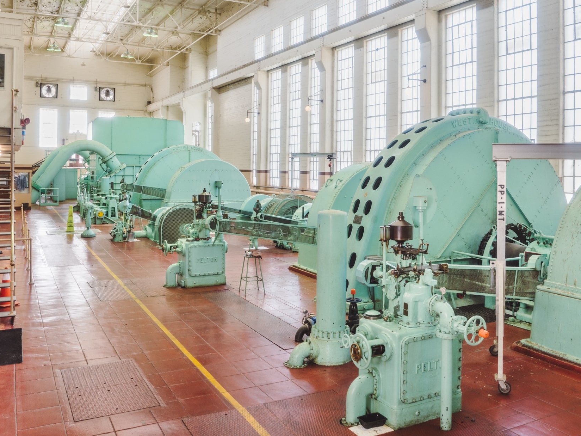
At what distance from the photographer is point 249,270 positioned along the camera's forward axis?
1242 centimetres

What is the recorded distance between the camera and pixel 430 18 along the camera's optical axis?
53.6 feet

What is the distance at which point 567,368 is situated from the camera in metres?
5.98

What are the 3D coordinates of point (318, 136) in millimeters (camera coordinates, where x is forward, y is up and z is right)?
(23022, 3405, 1191)

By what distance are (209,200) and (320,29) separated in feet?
49.4

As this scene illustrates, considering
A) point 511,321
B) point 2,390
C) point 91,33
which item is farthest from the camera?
point 91,33

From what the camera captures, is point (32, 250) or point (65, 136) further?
point (65, 136)

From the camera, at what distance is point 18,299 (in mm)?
9540

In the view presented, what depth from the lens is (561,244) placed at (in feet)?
20.6

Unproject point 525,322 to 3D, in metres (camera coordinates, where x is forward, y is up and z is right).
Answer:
(7.75, -1.49, 3.37)

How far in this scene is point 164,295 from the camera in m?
9.91

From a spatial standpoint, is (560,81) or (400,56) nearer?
(560,81)

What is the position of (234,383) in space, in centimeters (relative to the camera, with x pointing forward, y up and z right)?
(574, -172, -58)

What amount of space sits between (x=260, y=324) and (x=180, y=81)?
33.6 meters

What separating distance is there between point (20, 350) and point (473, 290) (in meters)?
5.59

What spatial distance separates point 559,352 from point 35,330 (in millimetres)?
6754

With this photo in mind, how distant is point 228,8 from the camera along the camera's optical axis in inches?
1185

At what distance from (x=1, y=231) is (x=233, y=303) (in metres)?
14.5

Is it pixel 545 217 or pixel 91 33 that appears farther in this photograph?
pixel 91 33

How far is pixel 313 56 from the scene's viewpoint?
2333 cm

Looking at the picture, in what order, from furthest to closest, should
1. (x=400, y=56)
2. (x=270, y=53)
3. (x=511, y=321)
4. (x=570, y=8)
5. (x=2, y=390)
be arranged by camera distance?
(x=270, y=53) > (x=400, y=56) > (x=570, y=8) > (x=511, y=321) > (x=2, y=390)

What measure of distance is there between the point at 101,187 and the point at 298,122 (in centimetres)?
894

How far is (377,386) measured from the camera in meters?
4.84
